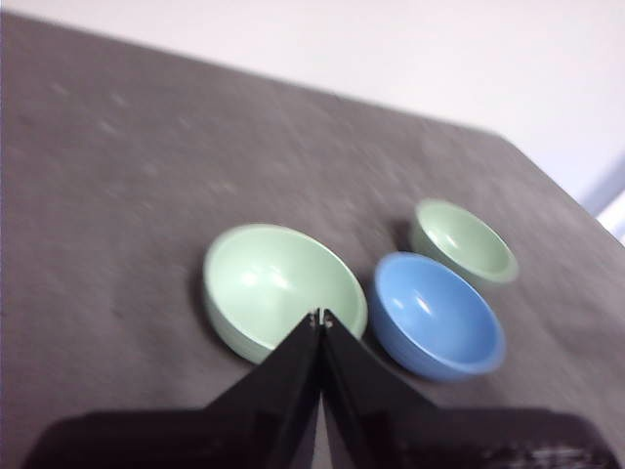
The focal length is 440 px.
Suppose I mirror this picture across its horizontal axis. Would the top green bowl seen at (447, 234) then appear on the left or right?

right

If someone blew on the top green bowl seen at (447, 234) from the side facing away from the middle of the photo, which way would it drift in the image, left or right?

left

